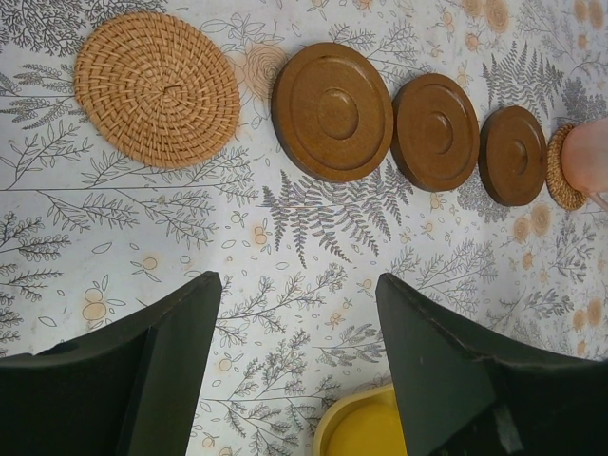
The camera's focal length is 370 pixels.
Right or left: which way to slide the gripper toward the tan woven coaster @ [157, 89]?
Left.
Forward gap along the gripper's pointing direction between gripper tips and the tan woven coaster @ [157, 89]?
5.5 in.
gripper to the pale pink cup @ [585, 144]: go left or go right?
Right.
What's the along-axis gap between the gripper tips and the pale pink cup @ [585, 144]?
10.3 in.
